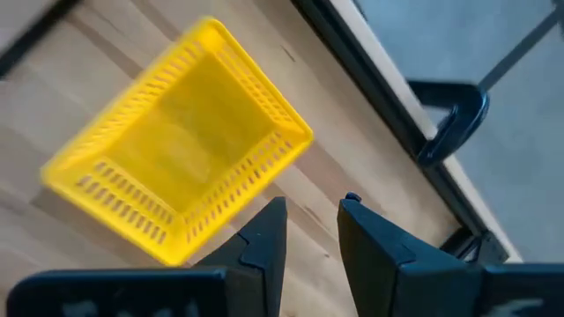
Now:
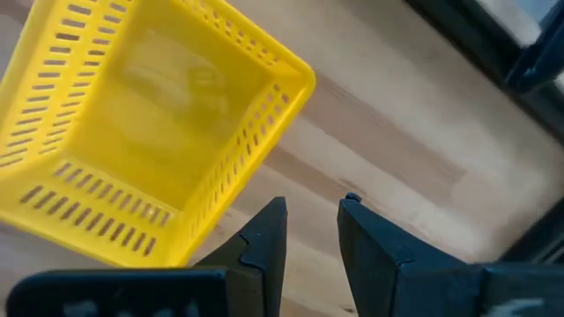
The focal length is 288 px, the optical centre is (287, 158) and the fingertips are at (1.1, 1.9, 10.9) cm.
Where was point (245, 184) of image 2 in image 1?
[245, 205]
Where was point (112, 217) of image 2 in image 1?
[135, 210]
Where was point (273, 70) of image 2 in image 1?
[279, 123]
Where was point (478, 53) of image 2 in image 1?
[402, 138]
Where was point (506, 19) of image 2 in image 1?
[419, 121]
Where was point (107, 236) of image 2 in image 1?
[133, 223]
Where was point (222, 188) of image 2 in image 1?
[226, 204]
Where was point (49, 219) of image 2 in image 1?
[96, 202]
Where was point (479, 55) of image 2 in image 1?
[403, 140]
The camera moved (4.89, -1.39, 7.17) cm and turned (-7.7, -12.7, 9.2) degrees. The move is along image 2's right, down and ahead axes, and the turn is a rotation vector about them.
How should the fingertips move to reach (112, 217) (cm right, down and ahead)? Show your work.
Same point in image 1: (135, 210)
Lens distortion: small
Without the rotation = (135, 210) rotated by (7.7, 12.7, -9.2) degrees = (217, 185)
Disparity in x = 217 - 112 = 105 px
Pixels from centre = 217 - 287 = -70 px
Depth = (focal length × move right - pixels from centre × move ahead) / disparity = (288 × 4.89 - (-70) × 7.17) / 105 = (1408.32 - (-501.9)) / 105 = 1910.22 / 105 = 18.2 cm
Right of the camera ≈ -11.2 cm
Down from the camera ≈ 3.8 cm
From the fingertips = (right, down, depth) - fingertips = (-11.2, 3.8, 18.2) - (1.1, 1.9, 10.9) = (-12.3, 1.9, 7.3) cm
Between the fingers? no
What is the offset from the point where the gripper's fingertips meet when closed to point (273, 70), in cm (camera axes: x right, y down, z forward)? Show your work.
Same point in image 1: (279, 123)
Lens distortion: small
Without the rotation = (279, 123) rotated by (7.7, 12.7, -9.2) degrees = (335, 78)
Disparity in x = 335 - 273 = 62 px
Pixels from centre = 335 - 287 = 48 px
Depth = (focal length × move right - pixels from centre × move ahead) / disparity = (288 × 4.89 - 48 × 7.17) / 62 = (1408.32 - 344.16) / 62 = 1064.16 / 62 = 17.2 cm
Right of the camera = (x - centre x) × depth / focal length = (273 - 287) × 17.2 / 288 = -0.8 cm
Down from the camera = (y - centre y) × depth / focal length = (70 - 158) × 17.2 / 288 = -5.3 cm
From the fingertips = (right, down, depth) - fingertips = (-0.8, -5.3, 17.2) - (1.1, 1.9, 10.9) = (-1.9, -7.2, 6.3) cm
Between the fingers? no
